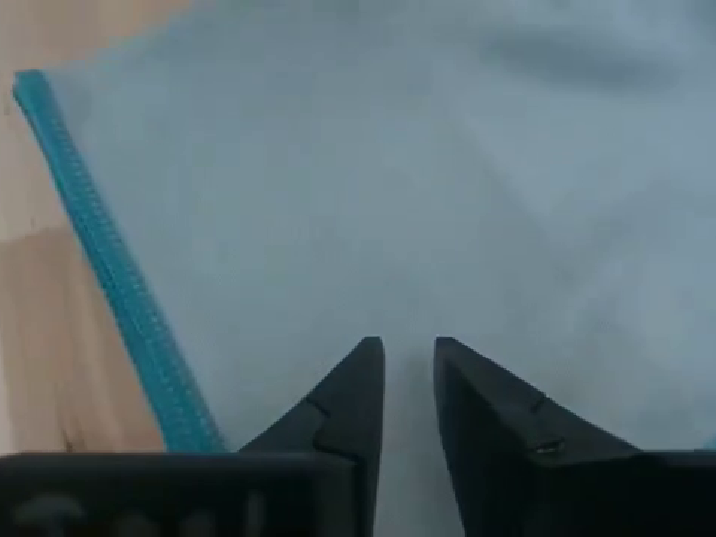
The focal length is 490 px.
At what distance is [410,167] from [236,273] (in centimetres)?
5.6

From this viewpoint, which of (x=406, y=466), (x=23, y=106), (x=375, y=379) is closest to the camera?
(x=375, y=379)

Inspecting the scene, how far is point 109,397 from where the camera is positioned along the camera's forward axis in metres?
0.121

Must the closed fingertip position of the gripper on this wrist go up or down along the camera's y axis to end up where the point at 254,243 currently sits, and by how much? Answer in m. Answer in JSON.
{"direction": "up", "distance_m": 0.026}

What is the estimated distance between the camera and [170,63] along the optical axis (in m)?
0.146

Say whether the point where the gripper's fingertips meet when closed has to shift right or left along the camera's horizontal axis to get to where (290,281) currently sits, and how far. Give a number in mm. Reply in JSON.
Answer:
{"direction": "left", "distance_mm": 29}

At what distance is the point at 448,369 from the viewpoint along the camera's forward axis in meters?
0.090

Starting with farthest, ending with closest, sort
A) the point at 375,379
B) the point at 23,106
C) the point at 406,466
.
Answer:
the point at 23,106, the point at 406,466, the point at 375,379

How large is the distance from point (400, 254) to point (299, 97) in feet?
0.184

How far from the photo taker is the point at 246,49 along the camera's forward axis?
0.147 m

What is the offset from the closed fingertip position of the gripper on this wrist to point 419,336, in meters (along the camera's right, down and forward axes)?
(0.004, -0.002, 0.015)

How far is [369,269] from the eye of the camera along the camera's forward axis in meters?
0.128

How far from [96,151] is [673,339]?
0.165 metres

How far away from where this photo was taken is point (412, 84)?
0.473 feet

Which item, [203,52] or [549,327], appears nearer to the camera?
[549,327]

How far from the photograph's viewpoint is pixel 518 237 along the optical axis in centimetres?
13.1

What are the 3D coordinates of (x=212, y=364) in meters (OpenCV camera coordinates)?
(-0.036, 0.024, 0.122)

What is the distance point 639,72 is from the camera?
0.145m

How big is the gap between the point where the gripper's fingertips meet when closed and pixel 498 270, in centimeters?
3.7

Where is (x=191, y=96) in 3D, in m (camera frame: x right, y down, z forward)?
(-0.049, -0.051, 0.142)

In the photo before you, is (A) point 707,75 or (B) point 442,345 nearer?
(B) point 442,345

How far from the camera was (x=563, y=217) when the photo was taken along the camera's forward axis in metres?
0.132

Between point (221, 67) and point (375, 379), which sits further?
point (221, 67)

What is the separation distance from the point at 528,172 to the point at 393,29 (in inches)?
2.41

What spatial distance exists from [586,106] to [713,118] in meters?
0.037

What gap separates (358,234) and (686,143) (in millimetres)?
99

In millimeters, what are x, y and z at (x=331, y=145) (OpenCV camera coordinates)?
(-7, -35, 138)
